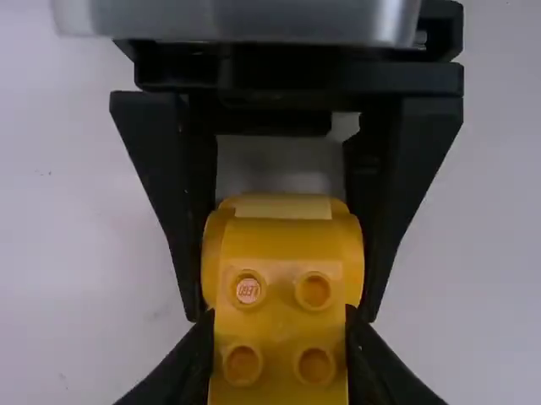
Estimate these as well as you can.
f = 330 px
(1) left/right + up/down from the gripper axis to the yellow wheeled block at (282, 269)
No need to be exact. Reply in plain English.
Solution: Slide 0.00 m to the right and 0.02 m up.
